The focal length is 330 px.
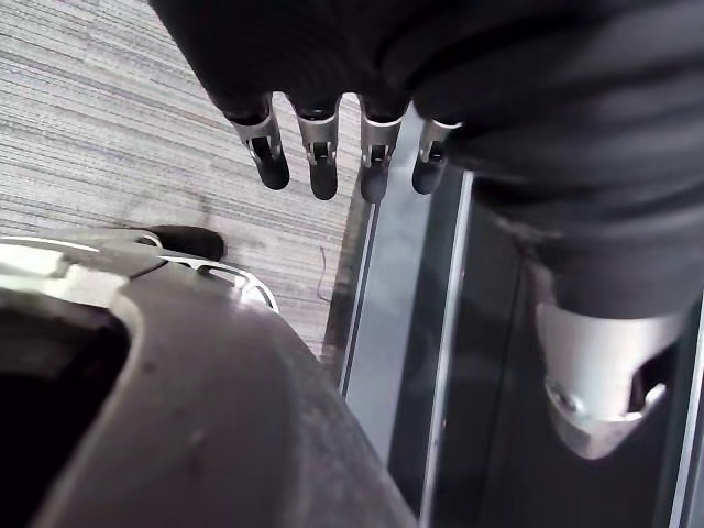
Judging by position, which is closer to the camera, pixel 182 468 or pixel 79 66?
pixel 182 468

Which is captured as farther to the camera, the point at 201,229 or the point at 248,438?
the point at 201,229

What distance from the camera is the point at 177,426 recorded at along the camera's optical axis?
2.70 inches

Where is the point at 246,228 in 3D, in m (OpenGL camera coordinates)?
(-0.203, 0.082, -0.593)

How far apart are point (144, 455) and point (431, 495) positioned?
66.4 cm

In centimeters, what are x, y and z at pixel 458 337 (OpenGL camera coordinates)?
(17.3, -11.2, -60.2)

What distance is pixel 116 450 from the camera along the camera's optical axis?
0.061m

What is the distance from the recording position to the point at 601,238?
6.4 centimetres

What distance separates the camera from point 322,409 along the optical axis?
84 mm

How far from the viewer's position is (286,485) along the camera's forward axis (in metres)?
0.060

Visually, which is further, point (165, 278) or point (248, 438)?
point (165, 278)

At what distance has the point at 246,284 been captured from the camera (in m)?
0.203

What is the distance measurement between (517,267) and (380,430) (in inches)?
15.55

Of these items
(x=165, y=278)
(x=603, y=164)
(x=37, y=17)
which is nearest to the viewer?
(x=603, y=164)

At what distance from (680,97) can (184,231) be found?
60.5cm

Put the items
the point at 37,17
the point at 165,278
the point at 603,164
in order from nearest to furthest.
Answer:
the point at 603,164 → the point at 165,278 → the point at 37,17

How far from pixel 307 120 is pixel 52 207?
55.5cm

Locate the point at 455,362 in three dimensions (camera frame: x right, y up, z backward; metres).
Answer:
(0.169, -0.158, -0.602)

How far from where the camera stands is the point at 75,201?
19.47 inches

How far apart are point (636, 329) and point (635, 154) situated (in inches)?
1.60

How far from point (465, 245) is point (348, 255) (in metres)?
0.226

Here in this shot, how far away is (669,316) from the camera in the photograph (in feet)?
0.230

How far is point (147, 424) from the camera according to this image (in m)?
0.068
